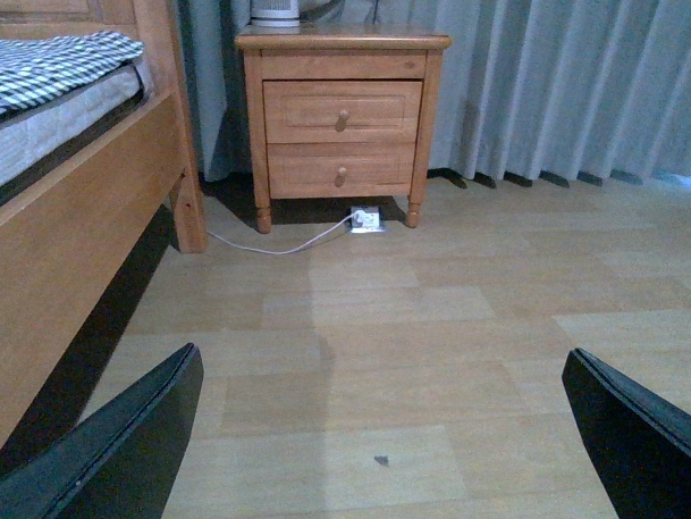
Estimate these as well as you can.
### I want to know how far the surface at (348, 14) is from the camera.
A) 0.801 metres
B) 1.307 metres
B) 1.307 metres

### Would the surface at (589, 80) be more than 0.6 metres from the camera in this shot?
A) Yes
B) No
A) Yes

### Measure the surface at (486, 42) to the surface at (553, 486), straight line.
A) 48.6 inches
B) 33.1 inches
A) 48.6 inches

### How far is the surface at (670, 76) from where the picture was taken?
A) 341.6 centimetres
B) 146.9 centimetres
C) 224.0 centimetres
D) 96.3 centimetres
B) 146.9 centimetres

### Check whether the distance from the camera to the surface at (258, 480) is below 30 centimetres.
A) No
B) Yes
A) No

